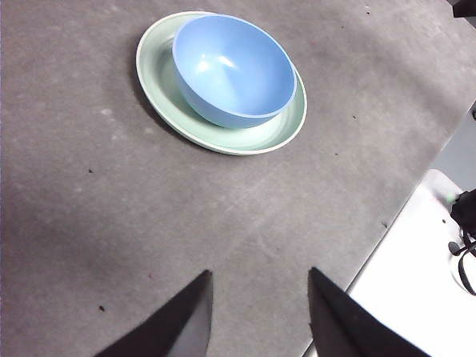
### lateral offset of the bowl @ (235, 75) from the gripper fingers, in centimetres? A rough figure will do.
Left 3cm.

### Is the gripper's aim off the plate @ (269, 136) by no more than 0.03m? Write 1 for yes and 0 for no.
1

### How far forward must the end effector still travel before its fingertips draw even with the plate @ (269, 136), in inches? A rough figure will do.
13in.

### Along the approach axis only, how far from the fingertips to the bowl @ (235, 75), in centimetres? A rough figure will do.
36cm.

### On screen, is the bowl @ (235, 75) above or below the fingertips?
Above.

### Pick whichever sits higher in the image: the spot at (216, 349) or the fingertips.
The fingertips.

